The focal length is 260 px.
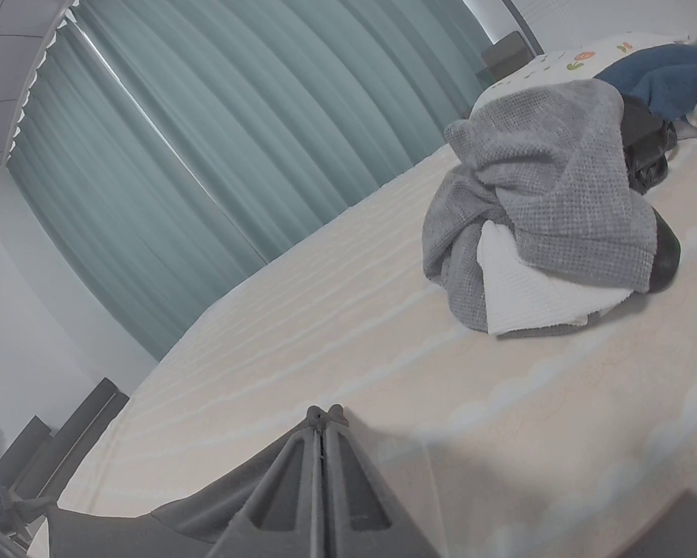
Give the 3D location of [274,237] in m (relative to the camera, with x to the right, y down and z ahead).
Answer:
(-0.432, -0.245, 1.502)

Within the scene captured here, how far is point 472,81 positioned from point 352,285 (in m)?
1.460

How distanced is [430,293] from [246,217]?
140.5 centimetres

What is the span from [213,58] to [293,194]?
2.927 feet

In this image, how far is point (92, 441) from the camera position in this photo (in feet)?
3.543

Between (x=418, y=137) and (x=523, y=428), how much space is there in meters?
1.438

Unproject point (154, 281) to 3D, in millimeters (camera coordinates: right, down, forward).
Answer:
(-1385, 1, 1584)

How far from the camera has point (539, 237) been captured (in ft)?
0.449

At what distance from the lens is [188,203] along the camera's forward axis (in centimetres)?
141.6

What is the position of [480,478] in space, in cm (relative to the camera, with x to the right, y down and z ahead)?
(7.4, 10.3, 11.2)

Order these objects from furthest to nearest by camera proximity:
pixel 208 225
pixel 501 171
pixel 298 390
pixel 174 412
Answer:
pixel 208 225 > pixel 174 412 > pixel 298 390 > pixel 501 171

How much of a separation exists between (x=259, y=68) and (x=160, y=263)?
141.3 cm

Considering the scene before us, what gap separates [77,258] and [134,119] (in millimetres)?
1299

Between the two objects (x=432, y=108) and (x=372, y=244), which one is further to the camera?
(x=432, y=108)

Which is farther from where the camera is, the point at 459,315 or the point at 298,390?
the point at 298,390

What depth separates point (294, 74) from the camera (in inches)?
44.47

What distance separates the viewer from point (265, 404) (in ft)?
0.938

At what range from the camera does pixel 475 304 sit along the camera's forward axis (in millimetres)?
196

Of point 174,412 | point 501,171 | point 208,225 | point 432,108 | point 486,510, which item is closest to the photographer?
point 486,510

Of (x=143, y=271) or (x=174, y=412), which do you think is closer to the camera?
(x=174, y=412)

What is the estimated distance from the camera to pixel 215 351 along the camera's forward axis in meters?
0.586

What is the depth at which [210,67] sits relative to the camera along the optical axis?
42.09 inches

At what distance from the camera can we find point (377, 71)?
113.8cm
